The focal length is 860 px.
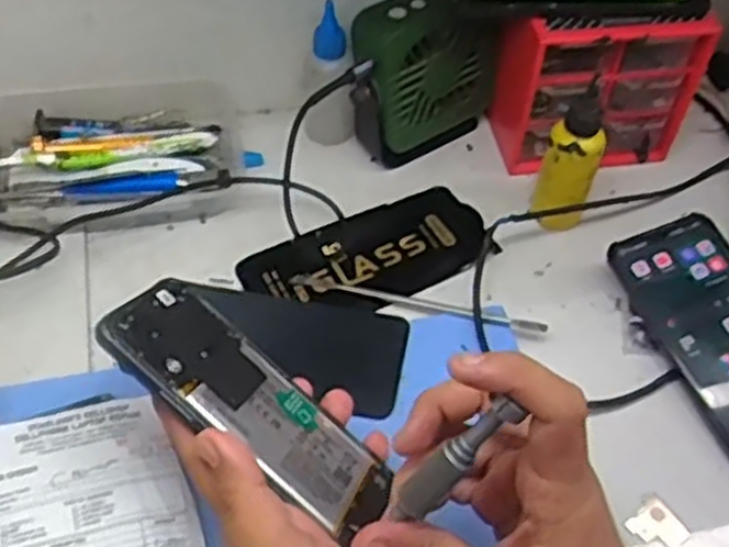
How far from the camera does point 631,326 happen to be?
53.9cm

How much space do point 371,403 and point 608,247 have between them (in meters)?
0.186

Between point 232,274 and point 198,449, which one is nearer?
point 198,449

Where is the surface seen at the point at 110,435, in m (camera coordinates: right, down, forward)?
(-0.134, 0.086, 0.465)

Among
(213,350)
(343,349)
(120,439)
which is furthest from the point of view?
(343,349)

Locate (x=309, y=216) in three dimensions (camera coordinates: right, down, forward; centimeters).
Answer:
(-3.6, -3.7, 57.3)

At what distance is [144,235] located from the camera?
580mm

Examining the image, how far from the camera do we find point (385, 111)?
1.903 feet

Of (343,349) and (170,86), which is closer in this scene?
(343,349)

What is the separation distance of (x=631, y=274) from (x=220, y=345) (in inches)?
10.71

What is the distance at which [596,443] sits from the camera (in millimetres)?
552

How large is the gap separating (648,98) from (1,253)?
452mm

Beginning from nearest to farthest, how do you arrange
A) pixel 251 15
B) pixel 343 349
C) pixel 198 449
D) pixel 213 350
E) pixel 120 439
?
pixel 198 449 < pixel 213 350 < pixel 120 439 < pixel 343 349 < pixel 251 15

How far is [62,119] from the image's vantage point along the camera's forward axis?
0.597 m

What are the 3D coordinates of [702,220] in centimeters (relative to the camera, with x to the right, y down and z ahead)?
(22.6, -3.6, 57.0)

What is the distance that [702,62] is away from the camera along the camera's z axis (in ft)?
1.886

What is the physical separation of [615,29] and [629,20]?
0.033 feet

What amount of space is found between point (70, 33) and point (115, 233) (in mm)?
131

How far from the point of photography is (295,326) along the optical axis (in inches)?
21.07

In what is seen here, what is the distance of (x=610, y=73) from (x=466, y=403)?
0.997ft

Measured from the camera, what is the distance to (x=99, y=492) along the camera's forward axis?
44.5 centimetres

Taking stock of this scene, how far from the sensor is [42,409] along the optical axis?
48.1cm

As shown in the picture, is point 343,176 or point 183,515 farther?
point 343,176
